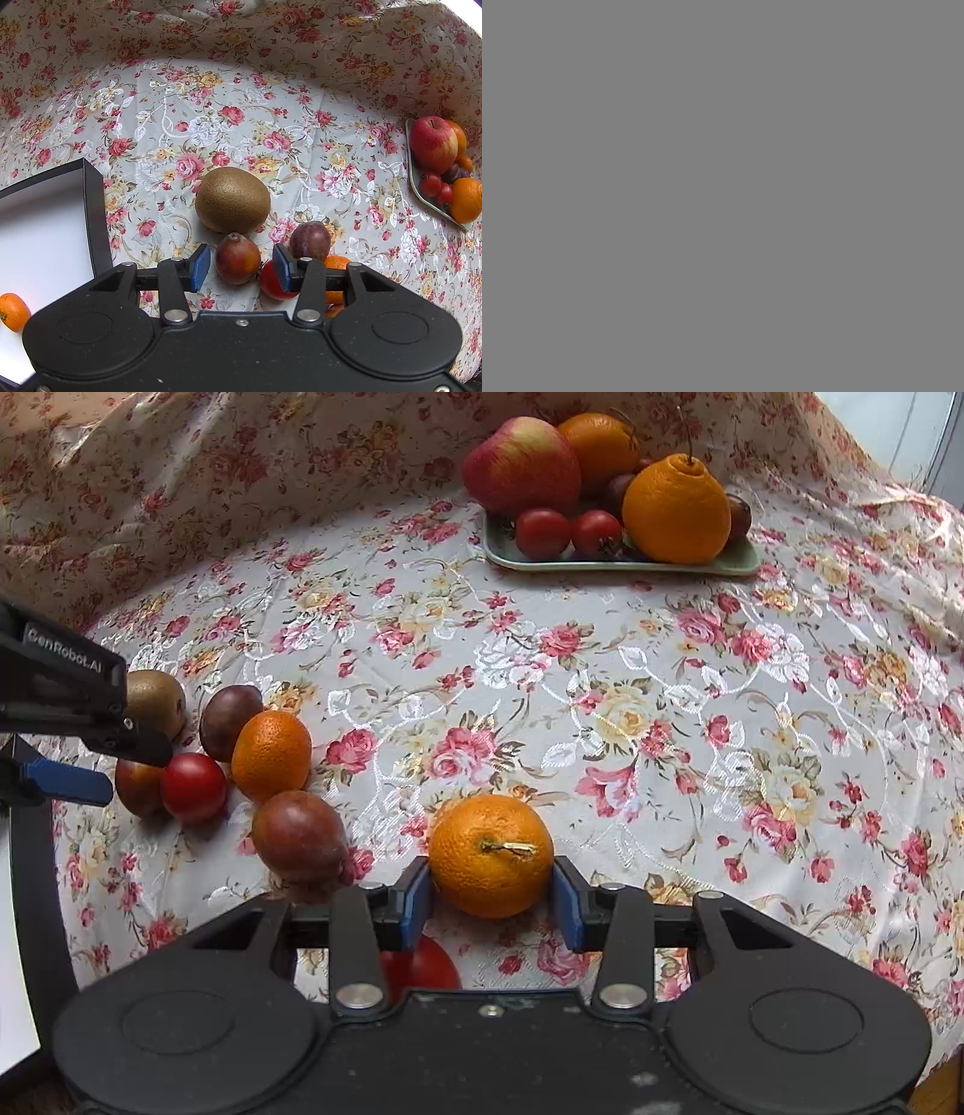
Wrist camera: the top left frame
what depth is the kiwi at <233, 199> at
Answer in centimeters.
I'd say 15.1 centimeters.

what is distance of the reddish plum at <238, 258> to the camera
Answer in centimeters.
The camera is 14.9 centimeters from the reddish plum at <238, 258>.

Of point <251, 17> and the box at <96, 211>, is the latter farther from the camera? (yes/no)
No

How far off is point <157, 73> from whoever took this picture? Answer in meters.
Its depth is about 0.230 meters.

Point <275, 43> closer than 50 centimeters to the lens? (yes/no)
Yes

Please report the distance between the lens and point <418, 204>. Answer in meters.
I'd say 0.221 meters.

